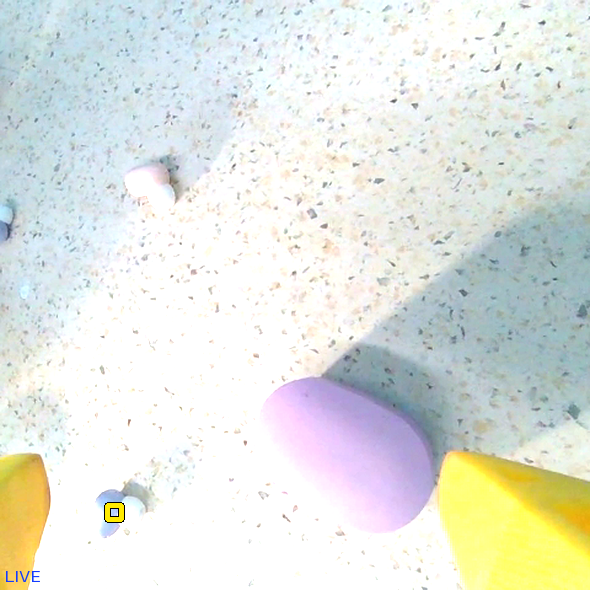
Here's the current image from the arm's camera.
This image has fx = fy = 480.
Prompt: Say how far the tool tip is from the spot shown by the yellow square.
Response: 0.137 metres

